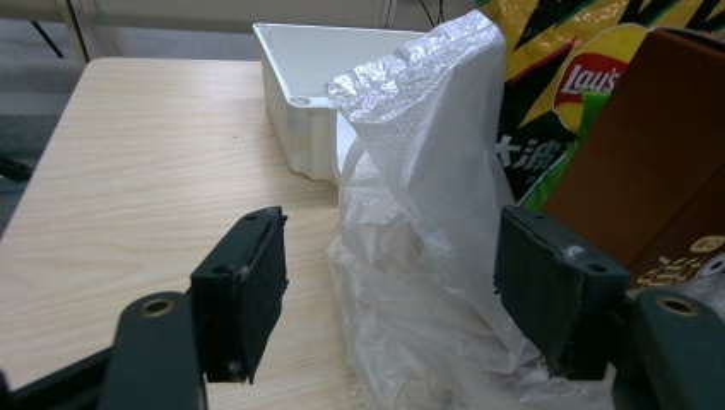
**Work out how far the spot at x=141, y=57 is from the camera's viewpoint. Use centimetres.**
Close to 188 cm.

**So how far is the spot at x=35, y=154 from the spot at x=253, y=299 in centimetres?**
approx 153 cm

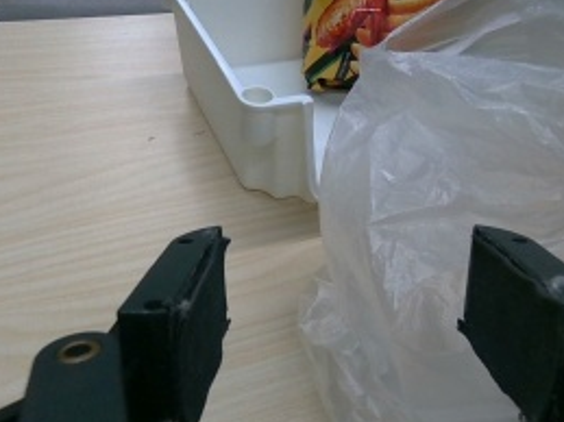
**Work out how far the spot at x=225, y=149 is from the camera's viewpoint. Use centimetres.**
Close to 31 cm.

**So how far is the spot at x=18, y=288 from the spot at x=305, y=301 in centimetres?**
approx 14 cm

